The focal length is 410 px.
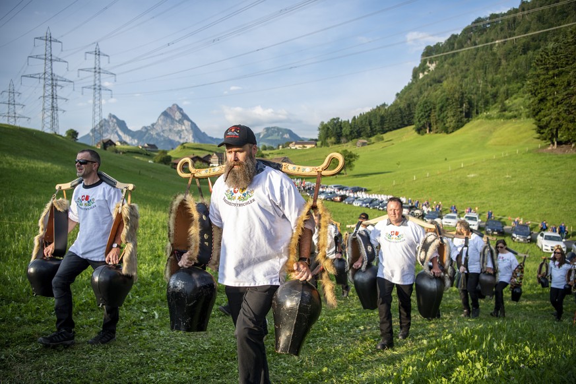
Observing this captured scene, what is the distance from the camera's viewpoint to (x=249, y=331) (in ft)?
11.5

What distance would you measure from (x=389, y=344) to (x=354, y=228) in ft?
6.60

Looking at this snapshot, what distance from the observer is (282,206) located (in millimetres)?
3764

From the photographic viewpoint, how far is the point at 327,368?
521 cm

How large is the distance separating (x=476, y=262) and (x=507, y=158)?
67.5 meters

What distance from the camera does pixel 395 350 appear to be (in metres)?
6.17

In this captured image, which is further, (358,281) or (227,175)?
(358,281)

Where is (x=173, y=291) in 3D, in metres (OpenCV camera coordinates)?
(-1.07, 0.93, 3.79)

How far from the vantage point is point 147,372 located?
15.5ft

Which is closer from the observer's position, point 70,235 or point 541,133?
point 70,235

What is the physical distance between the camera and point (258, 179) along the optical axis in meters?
3.83

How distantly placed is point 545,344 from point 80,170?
637cm

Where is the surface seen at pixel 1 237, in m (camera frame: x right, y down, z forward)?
(-7.36, 1.18, 10.42)

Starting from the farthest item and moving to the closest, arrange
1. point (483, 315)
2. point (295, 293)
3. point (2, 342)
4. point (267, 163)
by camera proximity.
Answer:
point (483, 315) → point (2, 342) → point (267, 163) → point (295, 293)

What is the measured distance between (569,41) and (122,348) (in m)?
70.0

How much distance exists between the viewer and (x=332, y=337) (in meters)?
6.71

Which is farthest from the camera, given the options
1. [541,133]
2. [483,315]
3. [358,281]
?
[541,133]

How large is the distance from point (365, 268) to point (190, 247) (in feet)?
11.8

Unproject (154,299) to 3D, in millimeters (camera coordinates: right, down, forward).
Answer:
(-2675, 2142, 8102)

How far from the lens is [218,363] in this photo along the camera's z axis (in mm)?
5184

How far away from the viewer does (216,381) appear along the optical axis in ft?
15.3

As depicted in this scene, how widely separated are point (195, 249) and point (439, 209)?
44662mm

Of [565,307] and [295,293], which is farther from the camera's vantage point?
[565,307]
